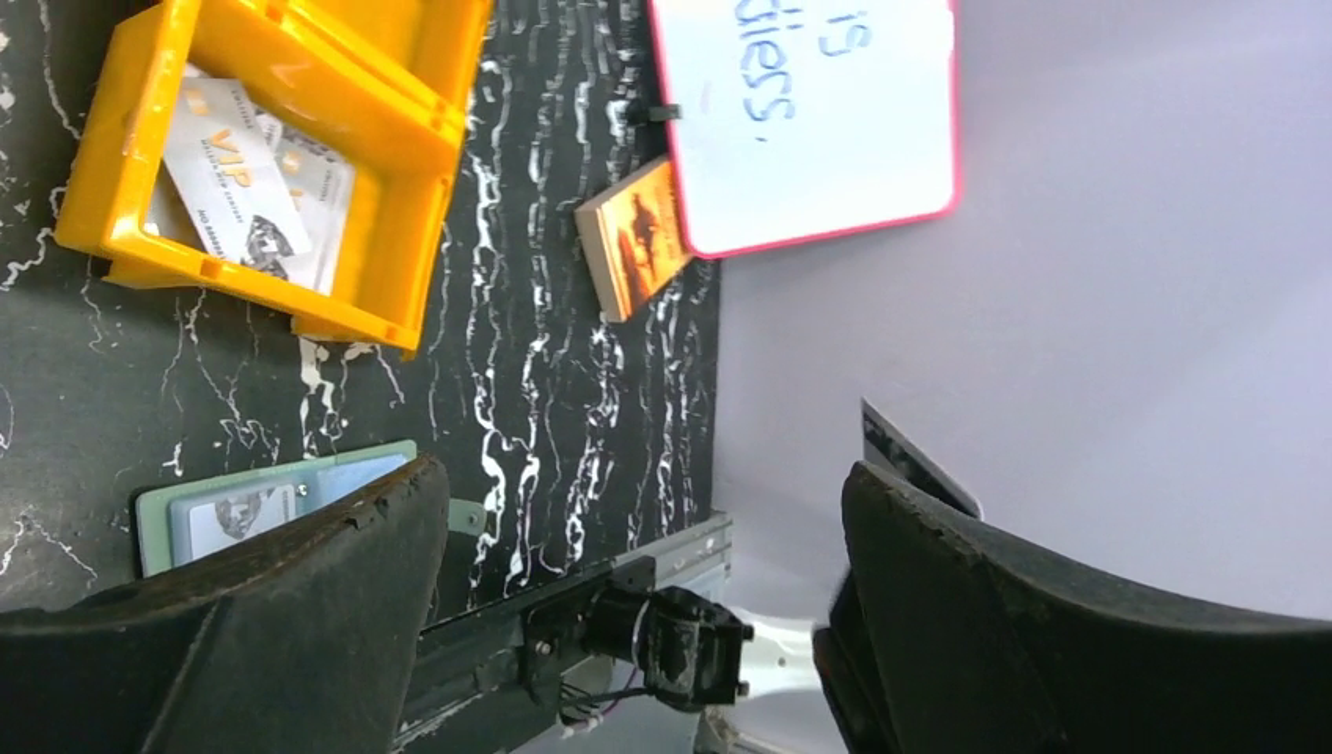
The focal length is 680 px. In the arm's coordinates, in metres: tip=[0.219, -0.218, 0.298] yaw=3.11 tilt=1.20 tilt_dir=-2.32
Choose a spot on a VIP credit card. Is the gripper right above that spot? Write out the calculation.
VIP credit card: pixel (219, 161)
Spot straight below the gripper: (80, 388)
Error right in the picture ≈ 0.048 m
Error up in the picture ≈ 0.103 m
Picture right, in the arm's axes = (cos(yaw), sin(yaw)) = (cos(3.11), sin(3.11)) = (-1.000, 0.032)
Picture up, in the arm's axes = (-sin(yaw), cos(yaw)) = (-0.032, -1.000)
Move = error right × picture right + error up × picture up = 0.048 × (-1.000, 0.032) + 0.103 × (-0.032, -1.000) = (-0.051, -0.101) m
New position = tip + move = (0.219, -0.218) + (-0.051, -0.101) = (0.168, -0.319) m
Distance to move = √((-0.051)² + (-0.101)²) = 0.113 m
Lined up (within 0.02 m)? 0.113 ≥ 0.02, so no
